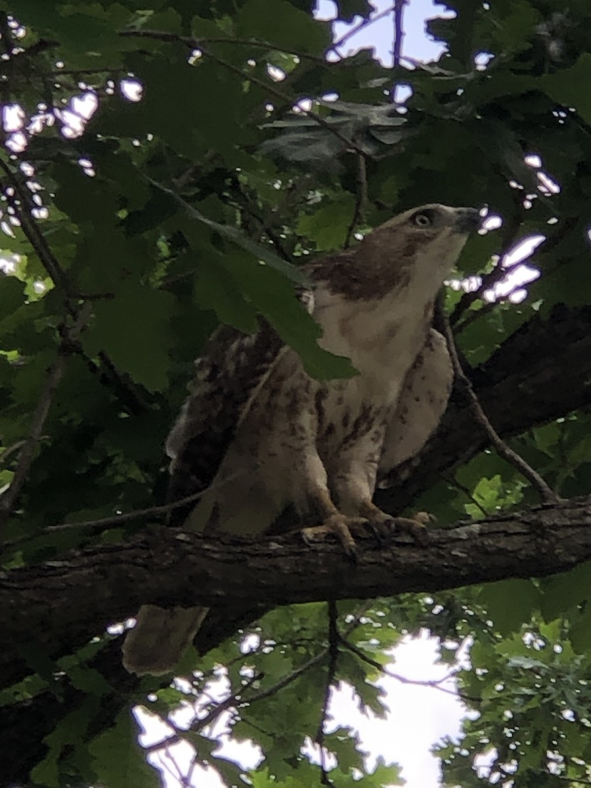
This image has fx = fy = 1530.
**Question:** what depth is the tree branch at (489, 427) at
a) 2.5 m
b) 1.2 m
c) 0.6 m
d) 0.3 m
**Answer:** b

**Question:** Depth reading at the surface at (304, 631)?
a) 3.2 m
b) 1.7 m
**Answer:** b

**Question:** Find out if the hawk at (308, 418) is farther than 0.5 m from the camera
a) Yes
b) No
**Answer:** a

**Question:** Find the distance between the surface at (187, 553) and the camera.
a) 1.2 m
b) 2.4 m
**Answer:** a

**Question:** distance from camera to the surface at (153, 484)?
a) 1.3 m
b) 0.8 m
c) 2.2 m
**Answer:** a

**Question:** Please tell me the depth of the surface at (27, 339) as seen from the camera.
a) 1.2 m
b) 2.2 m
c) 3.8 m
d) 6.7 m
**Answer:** a

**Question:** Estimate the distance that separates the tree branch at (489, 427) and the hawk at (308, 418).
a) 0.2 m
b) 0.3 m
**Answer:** a

